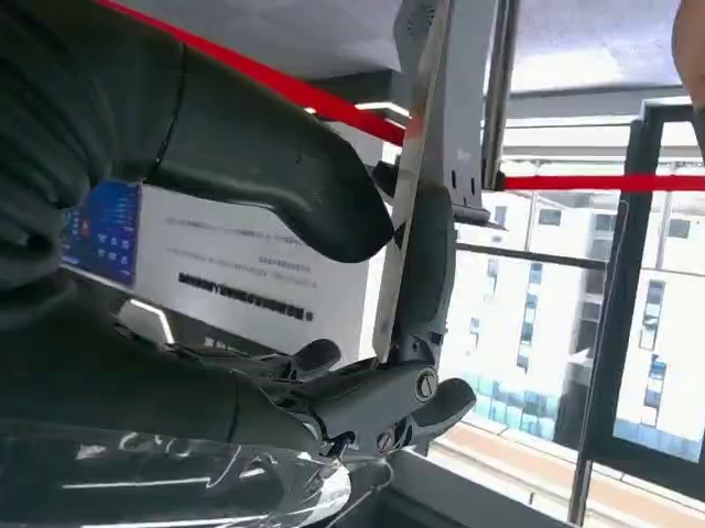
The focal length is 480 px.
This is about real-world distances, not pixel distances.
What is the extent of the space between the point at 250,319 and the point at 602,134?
317.8cm

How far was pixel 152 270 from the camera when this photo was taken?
17.015 ft

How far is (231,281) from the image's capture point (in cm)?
435.2

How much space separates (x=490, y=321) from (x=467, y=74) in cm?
289.5

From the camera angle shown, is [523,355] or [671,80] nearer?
[671,80]

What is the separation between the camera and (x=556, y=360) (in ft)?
11.591

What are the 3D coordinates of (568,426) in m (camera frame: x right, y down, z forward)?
(1.650, 1.240, 3.482)

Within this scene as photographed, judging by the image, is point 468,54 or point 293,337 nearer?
point 468,54

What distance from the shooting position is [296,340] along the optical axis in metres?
3.806

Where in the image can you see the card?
(408, 189)

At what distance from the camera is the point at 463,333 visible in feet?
13.198

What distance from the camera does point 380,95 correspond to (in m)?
3.272

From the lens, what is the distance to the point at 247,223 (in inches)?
166.88

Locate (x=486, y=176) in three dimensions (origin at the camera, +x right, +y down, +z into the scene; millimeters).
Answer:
(437, -285, 1521)

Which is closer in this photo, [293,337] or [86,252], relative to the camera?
[293,337]

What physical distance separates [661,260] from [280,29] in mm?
2838

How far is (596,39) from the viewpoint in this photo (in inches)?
88.77

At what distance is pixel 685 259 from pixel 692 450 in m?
1.247
